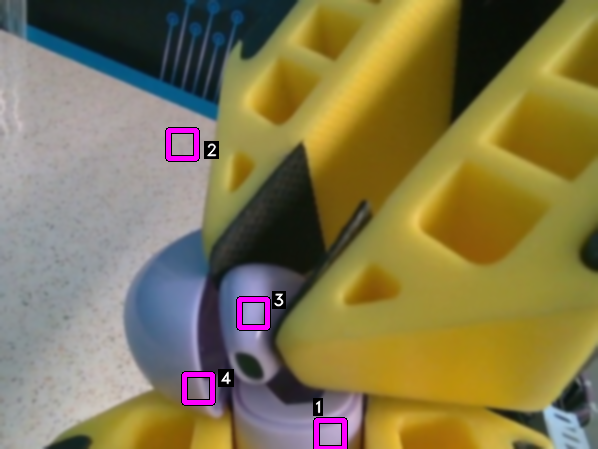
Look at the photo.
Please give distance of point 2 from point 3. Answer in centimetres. 55cm
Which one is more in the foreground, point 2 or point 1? Point 1
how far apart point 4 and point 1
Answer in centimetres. 2cm
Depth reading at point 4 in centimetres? 6cm
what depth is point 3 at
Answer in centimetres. 6cm
